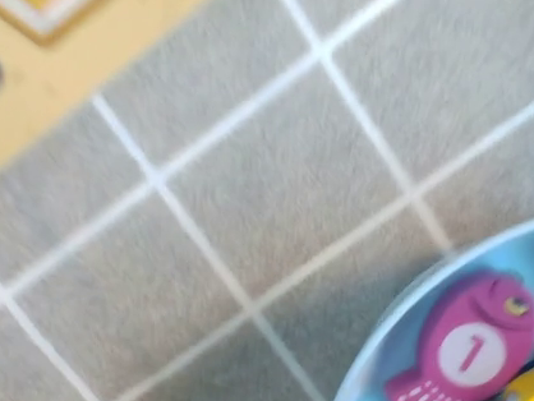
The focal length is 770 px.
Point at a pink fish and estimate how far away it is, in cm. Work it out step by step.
Position in the image: (479, 333)
Edges: (426, 322), (512, 376)
Apparent span = √((512 − 426)² + (376 − 322)²) = 102 px
Actual span ≈ 2.3 cm
Distance = focal length × actual span / apparent span = 770 × 2.3 / 102 = 17.4 cm
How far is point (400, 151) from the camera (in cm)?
18.4
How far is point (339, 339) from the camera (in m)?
0.20
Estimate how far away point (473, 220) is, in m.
0.19
